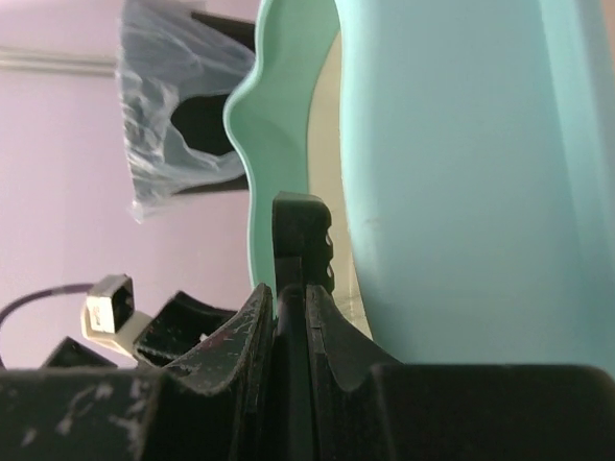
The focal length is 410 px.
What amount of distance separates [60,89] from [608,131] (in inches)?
37.06

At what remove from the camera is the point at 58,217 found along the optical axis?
773 millimetres

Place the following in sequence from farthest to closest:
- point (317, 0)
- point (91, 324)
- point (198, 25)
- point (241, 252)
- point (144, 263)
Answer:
1. point (241, 252)
2. point (144, 263)
3. point (198, 25)
4. point (91, 324)
5. point (317, 0)

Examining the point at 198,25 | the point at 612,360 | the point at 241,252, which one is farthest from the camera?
the point at 241,252

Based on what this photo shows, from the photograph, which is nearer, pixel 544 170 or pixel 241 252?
pixel 544 170

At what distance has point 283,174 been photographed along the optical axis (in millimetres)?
420

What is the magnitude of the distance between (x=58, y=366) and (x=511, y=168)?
384 mm

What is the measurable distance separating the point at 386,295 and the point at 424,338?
0.055ft

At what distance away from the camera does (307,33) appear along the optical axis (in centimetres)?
32.9

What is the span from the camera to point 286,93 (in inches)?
15.40

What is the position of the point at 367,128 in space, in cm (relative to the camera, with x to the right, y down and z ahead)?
(1.9, -3.3, 13.3)

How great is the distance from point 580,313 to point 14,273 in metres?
0.875

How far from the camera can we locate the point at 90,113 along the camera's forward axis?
82.0 cm

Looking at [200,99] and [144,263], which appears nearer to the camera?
[200,99]

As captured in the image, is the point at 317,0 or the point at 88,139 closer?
the point at 317,0

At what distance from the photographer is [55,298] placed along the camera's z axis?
746mm

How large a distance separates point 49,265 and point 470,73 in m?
0.829

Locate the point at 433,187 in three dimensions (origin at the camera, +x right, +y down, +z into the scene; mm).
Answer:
(39, -13, 127)

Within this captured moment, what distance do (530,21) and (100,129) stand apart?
853 millimetres

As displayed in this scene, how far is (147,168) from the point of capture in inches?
15.84

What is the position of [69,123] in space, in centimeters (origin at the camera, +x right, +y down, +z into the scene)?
(-47.4, -21.3, 80.6)

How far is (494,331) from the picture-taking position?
0.400 feet

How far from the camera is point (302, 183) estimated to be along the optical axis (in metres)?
0.433
